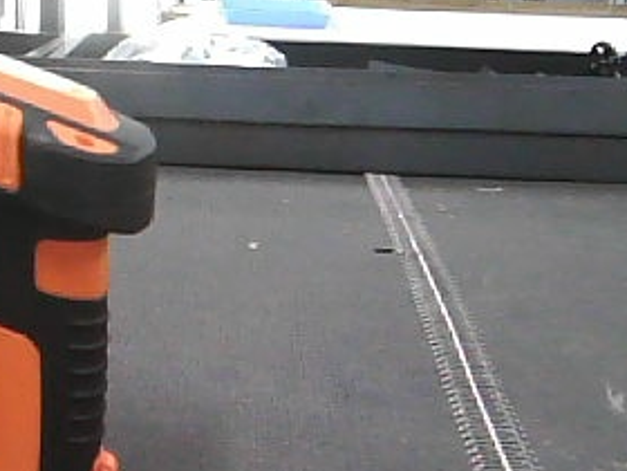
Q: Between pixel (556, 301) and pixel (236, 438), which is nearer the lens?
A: pixel (236, 438)
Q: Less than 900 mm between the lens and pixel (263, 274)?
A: Yes.
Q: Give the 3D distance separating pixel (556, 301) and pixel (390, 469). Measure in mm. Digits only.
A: 248
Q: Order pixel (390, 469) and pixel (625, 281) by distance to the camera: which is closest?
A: pixel (390, 469)
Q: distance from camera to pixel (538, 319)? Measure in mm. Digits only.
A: 656
